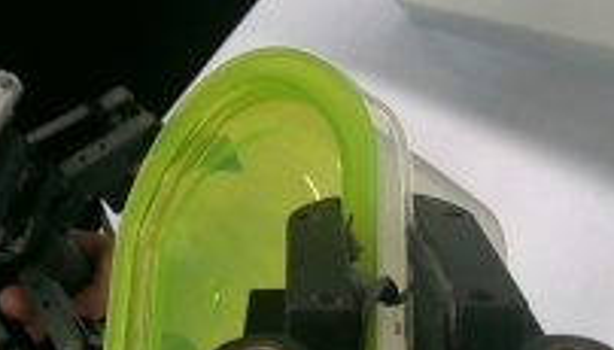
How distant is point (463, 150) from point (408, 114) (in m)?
0.05

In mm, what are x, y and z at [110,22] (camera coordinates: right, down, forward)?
(-325, -251, 1117)

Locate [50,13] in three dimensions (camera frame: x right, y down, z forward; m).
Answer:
(-0.410, -0.256, 1.075)

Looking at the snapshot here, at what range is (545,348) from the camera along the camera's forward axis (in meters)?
0.07

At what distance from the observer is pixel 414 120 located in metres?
0.33

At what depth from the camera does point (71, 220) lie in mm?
314

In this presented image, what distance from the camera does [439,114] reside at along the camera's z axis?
1.051ft

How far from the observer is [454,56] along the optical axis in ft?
1.10

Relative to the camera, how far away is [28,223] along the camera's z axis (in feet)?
0.96

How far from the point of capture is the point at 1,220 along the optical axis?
28.3cm

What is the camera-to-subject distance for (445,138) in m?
0.31

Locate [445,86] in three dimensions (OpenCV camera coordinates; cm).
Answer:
(6.8, -4.3, 32.8)

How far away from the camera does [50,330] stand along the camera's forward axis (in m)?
0.28

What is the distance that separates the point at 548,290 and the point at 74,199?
21.4 cm
